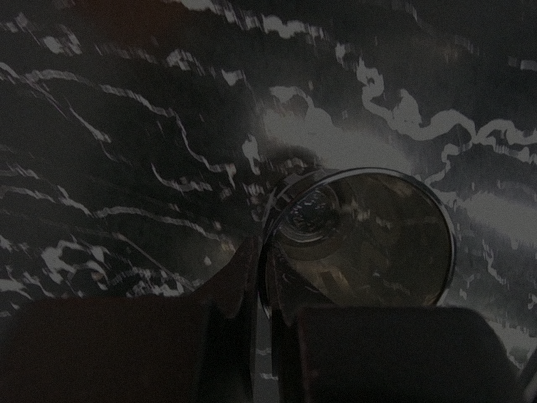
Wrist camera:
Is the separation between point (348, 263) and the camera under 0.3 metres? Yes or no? yes
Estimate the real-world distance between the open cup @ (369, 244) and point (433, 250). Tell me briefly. Straight line: 0.049 metres.
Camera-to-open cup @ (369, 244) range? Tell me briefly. Looks like 0.195 metres.
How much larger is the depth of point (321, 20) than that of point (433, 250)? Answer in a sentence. I'd say 0.053 metres.
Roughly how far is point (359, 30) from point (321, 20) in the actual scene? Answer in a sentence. The distance is about 0.026 metres.
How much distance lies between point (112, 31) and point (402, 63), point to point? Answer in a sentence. That's roughly 0.181 metres.
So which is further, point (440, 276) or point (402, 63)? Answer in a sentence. Point (402, 63) lies farther out.
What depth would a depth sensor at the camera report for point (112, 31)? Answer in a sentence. It's roughly 0.192 metres from the lens.
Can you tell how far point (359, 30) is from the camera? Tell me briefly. Somewhere near 0.205 metres.
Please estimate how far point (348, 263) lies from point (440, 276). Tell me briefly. Looks like 0.063 metres.
